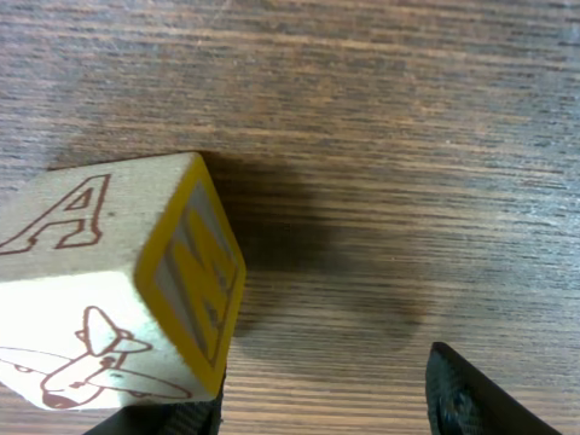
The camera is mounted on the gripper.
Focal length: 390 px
Are the gripper fingertips closer than 3 inches to the cube? (yes/no) yes
